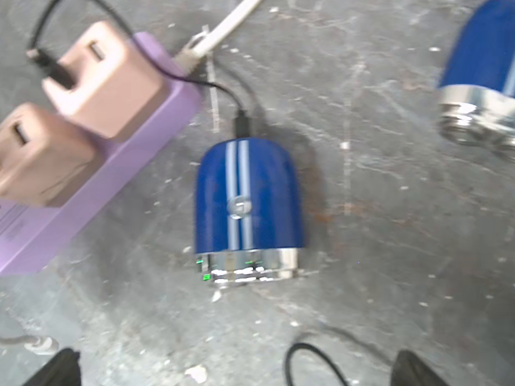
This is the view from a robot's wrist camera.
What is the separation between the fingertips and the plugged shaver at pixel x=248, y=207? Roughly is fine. 3 in
